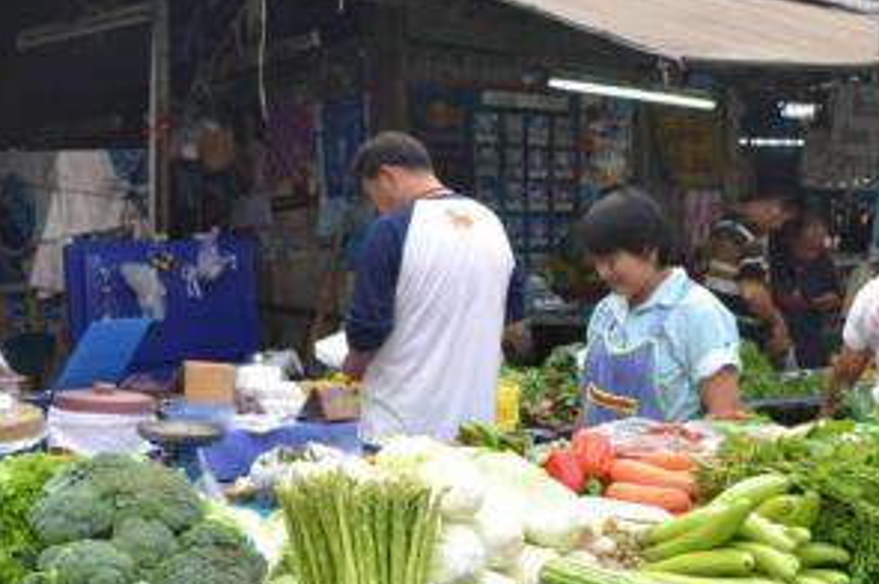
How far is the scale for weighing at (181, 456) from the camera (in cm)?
547.3
